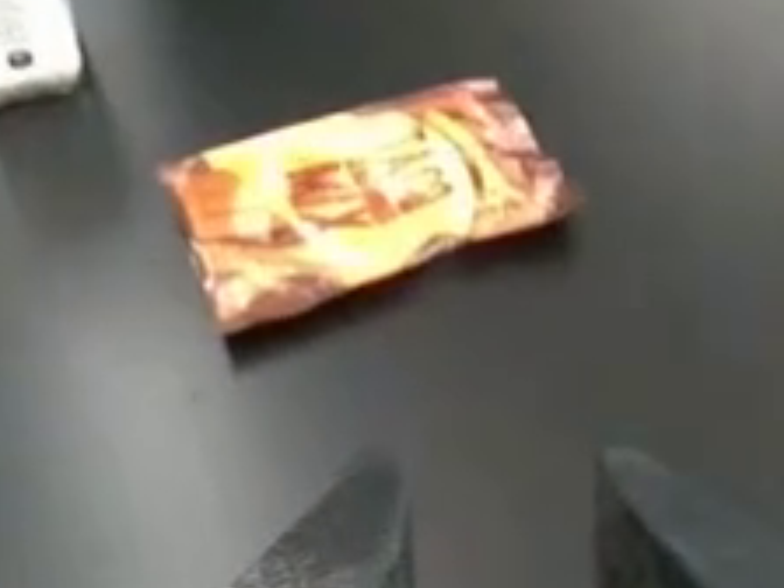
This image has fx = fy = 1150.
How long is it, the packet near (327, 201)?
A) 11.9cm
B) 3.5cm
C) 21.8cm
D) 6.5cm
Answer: A)
